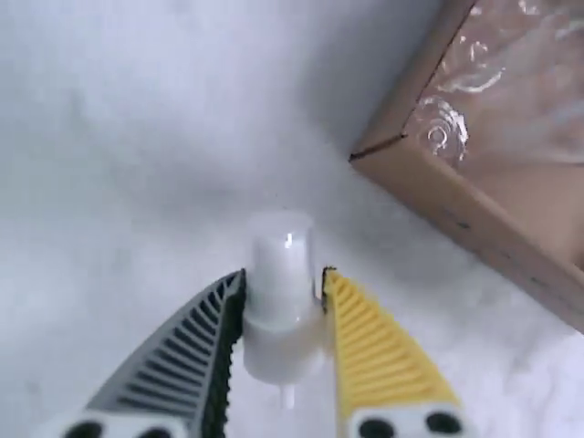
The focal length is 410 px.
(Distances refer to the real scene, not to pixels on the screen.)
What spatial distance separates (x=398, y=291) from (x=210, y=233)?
0.085 metres

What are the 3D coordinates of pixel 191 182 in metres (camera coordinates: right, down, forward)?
(-0.042, -0.016, 0.168)

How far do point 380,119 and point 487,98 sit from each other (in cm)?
6.0

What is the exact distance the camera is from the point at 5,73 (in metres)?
0.157

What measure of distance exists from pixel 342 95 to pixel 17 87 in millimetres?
128

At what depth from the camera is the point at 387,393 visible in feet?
0.277

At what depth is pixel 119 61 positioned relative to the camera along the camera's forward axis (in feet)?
0.536

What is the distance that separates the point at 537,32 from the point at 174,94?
16.5 cm

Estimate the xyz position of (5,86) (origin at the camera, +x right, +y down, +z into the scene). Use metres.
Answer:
(-0.110, -0.052, 0.157)

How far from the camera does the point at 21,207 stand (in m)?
0.158

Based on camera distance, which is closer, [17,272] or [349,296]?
[349,296]

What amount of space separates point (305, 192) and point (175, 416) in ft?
0.367

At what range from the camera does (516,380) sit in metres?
0.193

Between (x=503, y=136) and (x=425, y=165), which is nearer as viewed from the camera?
(x=425, y=165)

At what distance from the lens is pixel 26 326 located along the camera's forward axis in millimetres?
159

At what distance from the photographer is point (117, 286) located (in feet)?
0.538

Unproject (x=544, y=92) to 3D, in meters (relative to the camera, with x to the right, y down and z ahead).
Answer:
(0.115, -0.059, 0.190)

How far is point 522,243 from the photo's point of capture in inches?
5.36

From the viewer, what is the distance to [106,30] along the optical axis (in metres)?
0.162

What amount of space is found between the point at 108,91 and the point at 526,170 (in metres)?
0.184

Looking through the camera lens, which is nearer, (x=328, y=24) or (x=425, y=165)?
(x=425, y=165)
